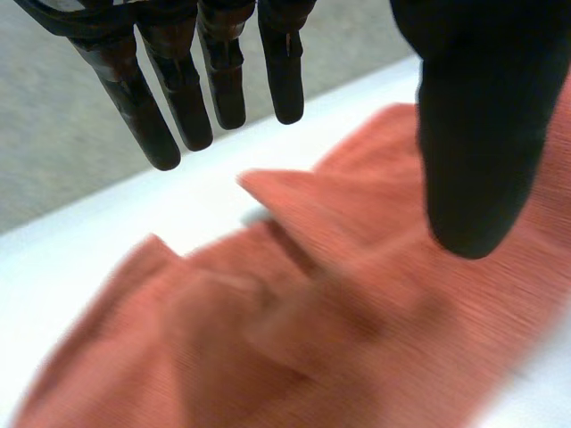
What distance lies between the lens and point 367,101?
0.72 metres

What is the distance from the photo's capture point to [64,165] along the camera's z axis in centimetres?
63.7

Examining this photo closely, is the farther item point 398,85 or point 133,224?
point 398,85

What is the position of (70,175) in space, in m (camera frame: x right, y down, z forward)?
(-0.402, -0.078, 0.645)

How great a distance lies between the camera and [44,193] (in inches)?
25.00

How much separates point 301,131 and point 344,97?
17.8 centimetres

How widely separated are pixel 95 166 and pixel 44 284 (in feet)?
0.94

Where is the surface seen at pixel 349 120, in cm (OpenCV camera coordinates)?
(11.8, -18.0, 65.4)

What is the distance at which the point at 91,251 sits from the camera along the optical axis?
1.603ft

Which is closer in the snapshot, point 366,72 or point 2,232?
point 2,232

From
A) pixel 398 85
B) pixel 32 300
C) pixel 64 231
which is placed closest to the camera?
pixel 32 300

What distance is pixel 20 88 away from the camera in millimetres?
574

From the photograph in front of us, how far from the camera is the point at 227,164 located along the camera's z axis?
24.23 inches

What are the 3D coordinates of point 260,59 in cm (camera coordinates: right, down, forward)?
(-5.3, -33.3, 73.5)

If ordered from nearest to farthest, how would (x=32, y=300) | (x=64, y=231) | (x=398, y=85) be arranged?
(x=32, y=300), (x=64, y=231), (x=398, y=85)

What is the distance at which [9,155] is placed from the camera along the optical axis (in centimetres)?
59.5

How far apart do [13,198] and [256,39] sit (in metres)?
0.55

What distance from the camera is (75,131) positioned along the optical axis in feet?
2.06

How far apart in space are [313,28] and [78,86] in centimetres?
49.0

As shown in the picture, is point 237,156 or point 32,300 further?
point 237,156

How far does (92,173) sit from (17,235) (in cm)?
16.2

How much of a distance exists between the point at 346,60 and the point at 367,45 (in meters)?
0.07

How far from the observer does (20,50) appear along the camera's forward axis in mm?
559
